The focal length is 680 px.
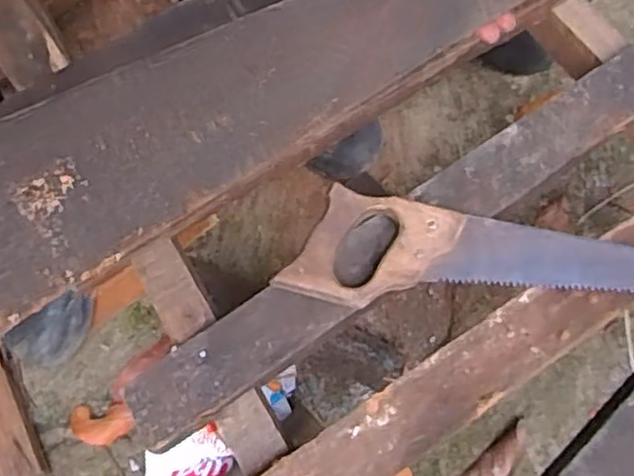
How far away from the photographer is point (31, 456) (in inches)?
32.66

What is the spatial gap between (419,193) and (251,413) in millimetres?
233

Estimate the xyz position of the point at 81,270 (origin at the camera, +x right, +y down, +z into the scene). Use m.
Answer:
(-0.080, 0.010, 0.230)

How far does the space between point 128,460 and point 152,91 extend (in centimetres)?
70.4

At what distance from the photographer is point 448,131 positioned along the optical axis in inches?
38.59

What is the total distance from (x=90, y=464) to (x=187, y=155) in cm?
71.3

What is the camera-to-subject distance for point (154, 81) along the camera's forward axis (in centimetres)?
26.0

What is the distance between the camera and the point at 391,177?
954mm

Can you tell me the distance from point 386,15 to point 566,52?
1.391ft

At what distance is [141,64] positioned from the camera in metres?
0.258

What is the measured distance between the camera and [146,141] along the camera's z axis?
25.3 centimetres

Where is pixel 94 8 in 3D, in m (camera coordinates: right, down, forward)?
(-0.359, -0.371, 1.054)

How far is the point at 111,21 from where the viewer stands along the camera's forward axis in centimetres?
104.7

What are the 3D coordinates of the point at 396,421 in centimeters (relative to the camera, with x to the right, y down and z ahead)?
(6.1, 13.9, 54.9)

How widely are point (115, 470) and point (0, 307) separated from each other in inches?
28.21

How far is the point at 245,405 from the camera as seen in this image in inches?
22.65

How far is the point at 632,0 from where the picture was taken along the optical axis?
1.022m

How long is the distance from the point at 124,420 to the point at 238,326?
382 mm
